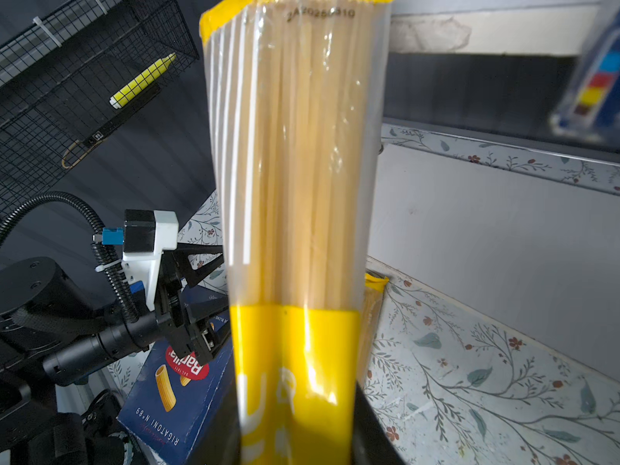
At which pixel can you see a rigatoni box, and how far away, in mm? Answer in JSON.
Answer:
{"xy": [174, 403], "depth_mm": 345}

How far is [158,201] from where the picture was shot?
605 millimetres

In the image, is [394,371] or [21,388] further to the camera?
[394,371]

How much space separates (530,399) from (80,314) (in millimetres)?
476

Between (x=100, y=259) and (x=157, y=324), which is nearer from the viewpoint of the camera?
(x=100, y=259)

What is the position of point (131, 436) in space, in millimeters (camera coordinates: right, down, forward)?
(-282, 301, 401)

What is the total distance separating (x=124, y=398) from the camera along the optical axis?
440 mm

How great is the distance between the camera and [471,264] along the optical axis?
0.331 metres

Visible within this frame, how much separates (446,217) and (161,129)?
584 mm

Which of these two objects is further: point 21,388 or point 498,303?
point 498,303

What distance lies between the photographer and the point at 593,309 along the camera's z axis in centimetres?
27.9

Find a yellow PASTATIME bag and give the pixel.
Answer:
(295, 181)

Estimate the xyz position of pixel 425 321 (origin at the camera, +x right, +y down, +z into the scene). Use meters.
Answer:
(0.159, 0.115, 0.373)

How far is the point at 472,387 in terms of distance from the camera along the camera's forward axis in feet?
1.066

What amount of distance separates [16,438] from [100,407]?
0.851 feet

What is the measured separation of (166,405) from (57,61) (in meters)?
0.520

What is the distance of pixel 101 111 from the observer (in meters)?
0.349

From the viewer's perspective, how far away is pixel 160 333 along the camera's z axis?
27.2cm

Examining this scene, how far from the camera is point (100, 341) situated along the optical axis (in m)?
0.248
